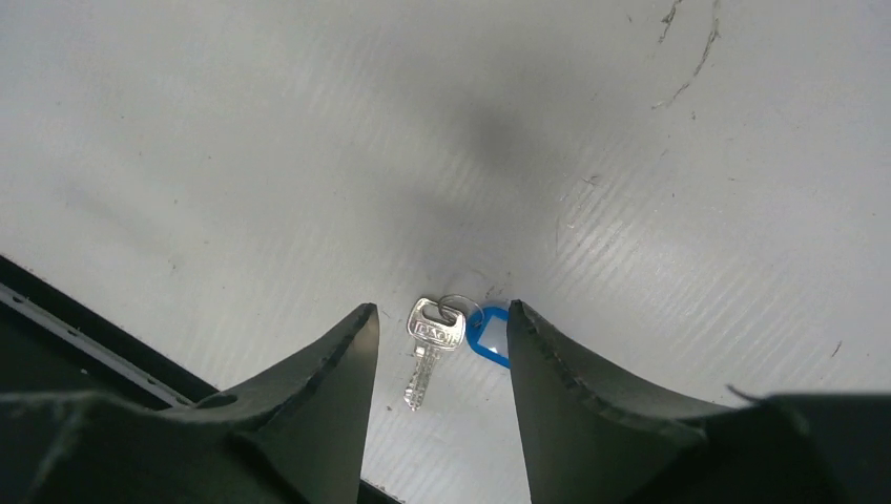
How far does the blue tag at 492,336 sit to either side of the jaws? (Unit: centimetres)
2.1 to the right
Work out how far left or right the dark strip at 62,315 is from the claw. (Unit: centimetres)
19.6 to the left
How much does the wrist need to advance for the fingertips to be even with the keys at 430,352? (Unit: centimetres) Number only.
1.3
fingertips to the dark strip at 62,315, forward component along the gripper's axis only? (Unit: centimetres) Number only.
4.2
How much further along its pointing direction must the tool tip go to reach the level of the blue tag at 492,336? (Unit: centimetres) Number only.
1.5
